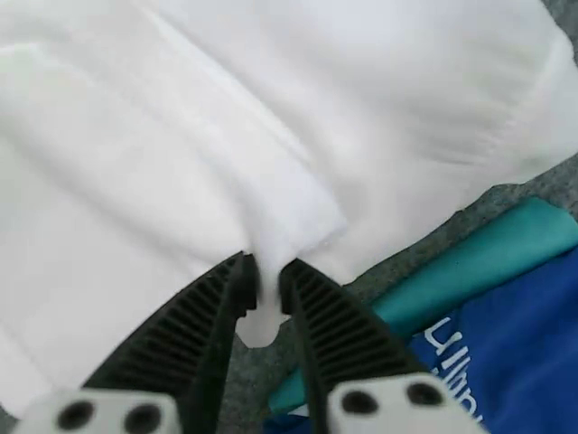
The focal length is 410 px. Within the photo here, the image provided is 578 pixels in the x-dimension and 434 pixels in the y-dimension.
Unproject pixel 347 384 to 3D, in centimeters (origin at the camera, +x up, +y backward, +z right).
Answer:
(-3.3, -8.0, 1.2)

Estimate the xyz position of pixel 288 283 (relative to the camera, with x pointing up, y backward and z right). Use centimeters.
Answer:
(-2.1, -11.9, 0.1)

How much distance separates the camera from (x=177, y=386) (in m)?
0.08

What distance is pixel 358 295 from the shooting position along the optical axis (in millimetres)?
173

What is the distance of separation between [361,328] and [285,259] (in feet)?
0.14

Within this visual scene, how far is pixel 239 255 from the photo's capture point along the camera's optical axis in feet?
0.44

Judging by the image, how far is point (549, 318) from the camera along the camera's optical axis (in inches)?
6.37

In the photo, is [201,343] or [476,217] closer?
[201,343]

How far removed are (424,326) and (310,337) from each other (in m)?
0.09

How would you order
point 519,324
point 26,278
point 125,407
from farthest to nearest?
point 519,324, point 26,278, point 125,407

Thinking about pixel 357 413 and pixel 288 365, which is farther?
pixel 288 365

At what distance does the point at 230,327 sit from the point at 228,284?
1.2cm

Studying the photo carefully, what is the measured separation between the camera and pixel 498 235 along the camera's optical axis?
6.49 inches

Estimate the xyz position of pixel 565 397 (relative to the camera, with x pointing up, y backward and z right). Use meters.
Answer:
(-0.081, -0.178, 0.123)

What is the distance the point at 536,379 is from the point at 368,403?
0.14m

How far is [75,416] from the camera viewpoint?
7.3 cm

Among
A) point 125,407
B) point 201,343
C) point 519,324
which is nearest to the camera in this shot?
point 125,407

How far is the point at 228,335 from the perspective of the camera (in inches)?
4.32

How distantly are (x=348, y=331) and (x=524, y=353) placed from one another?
11.2 centimetres

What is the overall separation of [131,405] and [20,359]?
0.329 ft

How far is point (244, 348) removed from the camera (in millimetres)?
167

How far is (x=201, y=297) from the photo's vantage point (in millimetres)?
108
